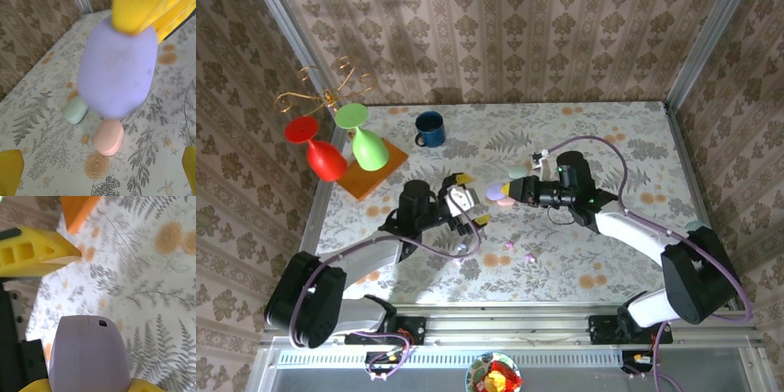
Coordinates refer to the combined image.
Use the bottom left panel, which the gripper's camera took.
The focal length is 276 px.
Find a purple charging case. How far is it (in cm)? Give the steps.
Position in the image: (89, 367)
Edges: (50, 382), (130, 376)
Span in the image = sqrt((130 - 50)**2 + (382 - 376)**2) = 80 px
Actual span ~ 2.6 cm
Depth = focal length * actual span / span in the image = 276 * 2.6 / 80 = 9.0 cm
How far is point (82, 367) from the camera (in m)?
0.085
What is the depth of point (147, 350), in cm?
32.0
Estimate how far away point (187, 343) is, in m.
0.276
